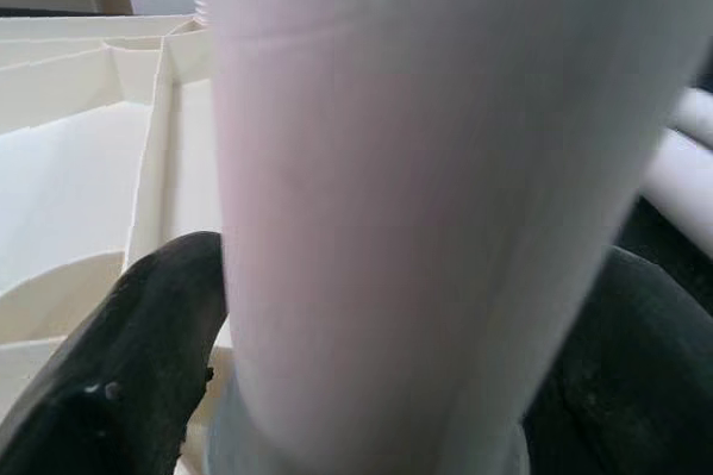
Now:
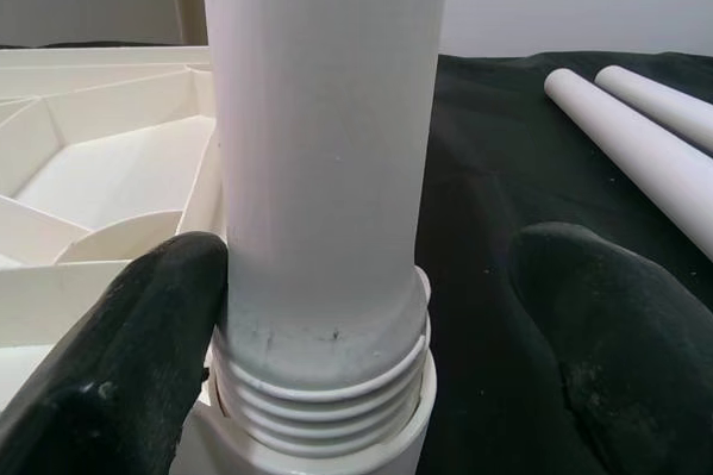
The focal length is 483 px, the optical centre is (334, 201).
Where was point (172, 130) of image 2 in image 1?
[90, 124]
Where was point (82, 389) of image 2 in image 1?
on the gripper
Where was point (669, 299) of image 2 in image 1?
on the gripper
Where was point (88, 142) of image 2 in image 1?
out of view
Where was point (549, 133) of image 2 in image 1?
hidden
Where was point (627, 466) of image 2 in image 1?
on the gripper
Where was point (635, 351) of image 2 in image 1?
on the gripper
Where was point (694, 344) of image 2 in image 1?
on the gripper
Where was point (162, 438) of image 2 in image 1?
on the gripper
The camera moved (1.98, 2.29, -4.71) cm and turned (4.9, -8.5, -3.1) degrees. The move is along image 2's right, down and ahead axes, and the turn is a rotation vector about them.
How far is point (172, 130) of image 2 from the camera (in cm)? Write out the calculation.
Same point in image 1: (90, 124)
Lens distortion: small
With the camera's turn undone = (90, 124) rotated by (-4.9, 8.5, 3.1) degrees = (179, 159)
Parallax in y = 159 - 130 = 29 px
Pixels from centre = 159 - 201 = -42 px
Depth = (focal length × move down - pixels from centre × move ahead) / parallax = (483 × 2.29 - (-42) × (-4.71)) / 29 = (1106.07 - 197.82) / 29 = 908.25 / 29 = 31.3 cm
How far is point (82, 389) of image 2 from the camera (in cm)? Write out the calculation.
Same point in image 1: it moves with the camera, so can't triangulate
Estimated depth ≈ 5.5 cm
